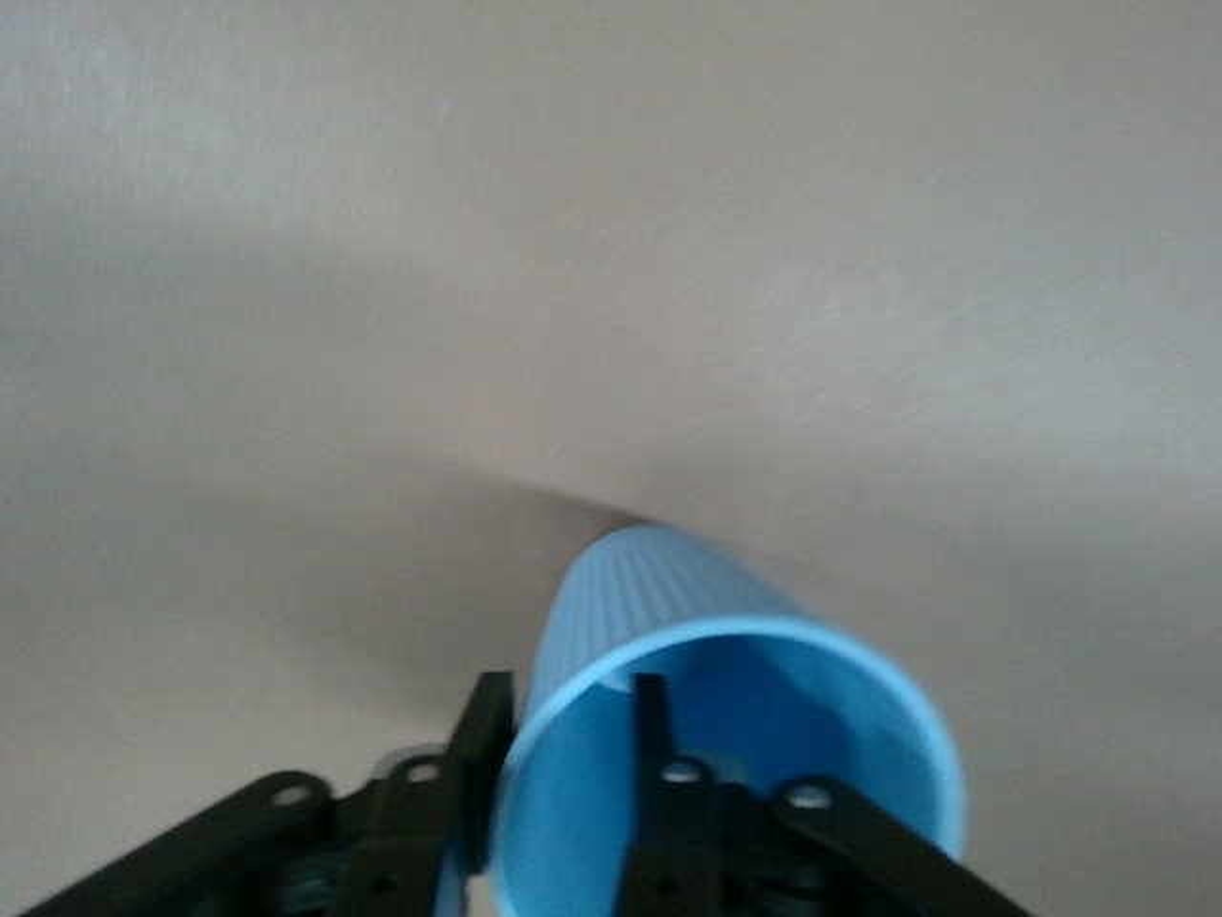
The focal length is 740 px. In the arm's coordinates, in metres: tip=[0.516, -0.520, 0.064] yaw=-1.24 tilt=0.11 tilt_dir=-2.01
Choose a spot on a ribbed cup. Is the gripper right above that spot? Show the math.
Ribbed cup: at (650, 614)
Spot straight below the gripper: (569, 719)
Gap right in the image: about 0.014 m
Gap up in the image: about 0.042 m
Image right, in the arm's axes = (cos(yaw), sin(yaw)) = (cos(-1.24), sin(-1.24)) = (0.325, -0.946)
Image up, in the arm's axes = (-sin(yaw), cos(yaw)) = (0.946, 0.325)
Move = gap right * image right + gap up * image up = 0.014 * (0.325, -0.946) + 0.042 * (0.946, 0.325) = (0.044, 0.000) m
Goal = tip + move = (0.516, -0.520) + (0.044, 0.000) = (0.560, -0.520) m
Length of the move = sqrt(0.044^2 + 0.000^2) = 0.044 m
Lined up (within 0.02 m)? 0.044 >= 0.02, so no
